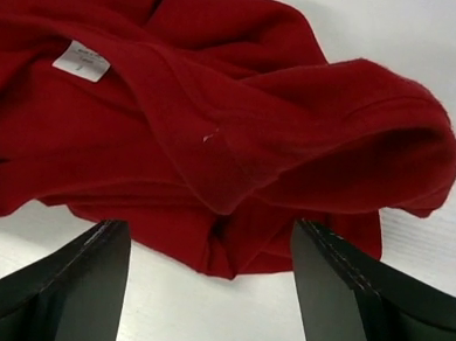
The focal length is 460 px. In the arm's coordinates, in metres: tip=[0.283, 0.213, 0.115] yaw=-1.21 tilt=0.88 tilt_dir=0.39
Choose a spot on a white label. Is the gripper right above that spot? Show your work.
White label: pixel (81, 62)
Going straight down, the gripper lands at: (217, 213)
Gap right in the image ≈ -0.061 m
Gap up in the image ≈ 0.070 m
Image right, in the arm's axes = (cos(yaw), sin(yaw)) = (cos(-1.21), sin(-1.21)) = (0.353, -0.936)
Image up, in the arm's axes = (-sin(yaw), cos(yaw)) = (0.936, 0.353)
Move = gap right * image right + gap up * image up = -0.061 * (0.353, -0.936) + 0.070 * (0.936, 0.353) = (0.044, 0.082) m
New position = tip + move = (0.283, 0.213) + (0.044, 0.082) = (0.327, 0.295) m
Length of the move = sqrt(0.044^2 + 0.082^2) = 0.093 m
Lined up (within 0.02 m)? 0.093 >= 0.02, so no
